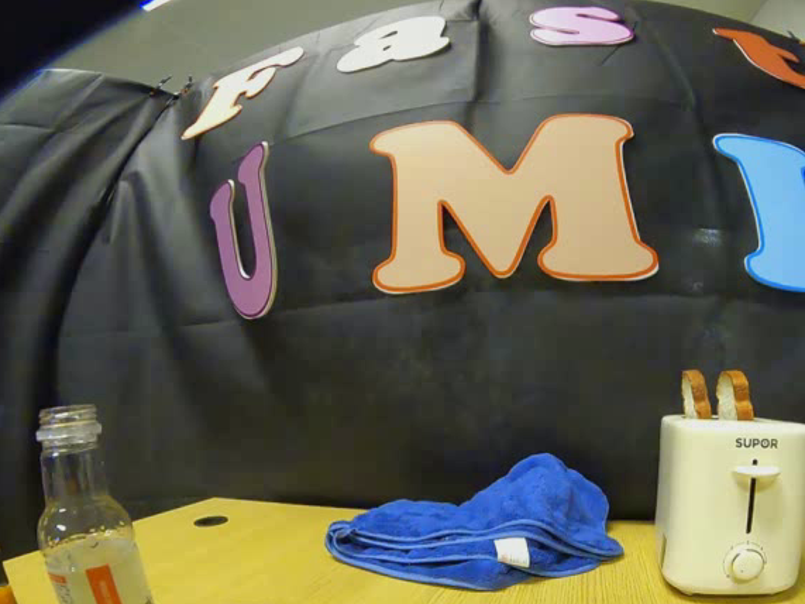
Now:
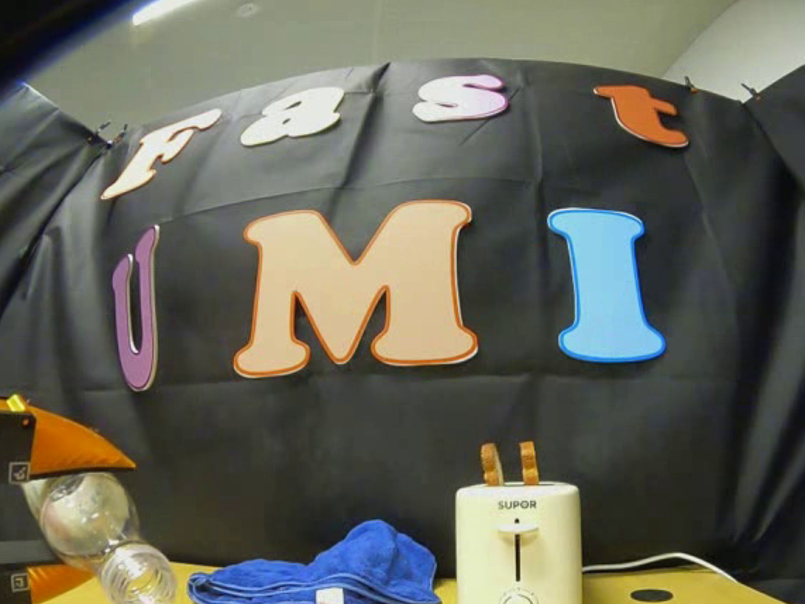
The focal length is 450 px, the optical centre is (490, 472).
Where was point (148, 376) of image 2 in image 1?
[265, 300]
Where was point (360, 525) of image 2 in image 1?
[525, 459]
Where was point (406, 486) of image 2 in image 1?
[579, 415]
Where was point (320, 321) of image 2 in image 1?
[475, 231]
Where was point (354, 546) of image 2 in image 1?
[527, 485]
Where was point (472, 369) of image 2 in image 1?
[654, 288]
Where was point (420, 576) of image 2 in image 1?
[594, 519]
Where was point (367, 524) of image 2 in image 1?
[534, 458]
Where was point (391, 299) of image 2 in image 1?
[556, 210]
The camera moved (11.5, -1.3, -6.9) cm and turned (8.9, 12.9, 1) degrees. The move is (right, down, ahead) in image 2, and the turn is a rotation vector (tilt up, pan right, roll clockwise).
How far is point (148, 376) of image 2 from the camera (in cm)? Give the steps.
Same point in image 1: (265, 300)
Lens distortion: too large to triangulate
Depth by eye ≈ 61.5 cm
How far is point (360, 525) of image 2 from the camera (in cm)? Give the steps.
Same point in image 1: (525, 459)
Lens distortion: too large to triangulate
Depth by eye ≈ 70.3 cm
